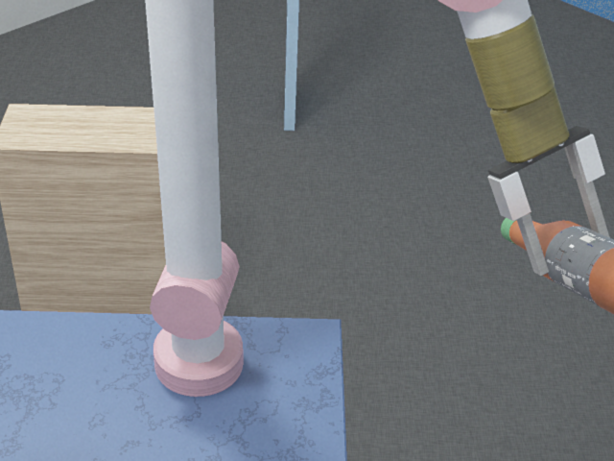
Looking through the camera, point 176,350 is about 3.7 ft away.
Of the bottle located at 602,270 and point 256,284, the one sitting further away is point 256,284.
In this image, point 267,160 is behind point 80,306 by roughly 2.5 ft.
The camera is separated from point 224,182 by 9.4 ft.
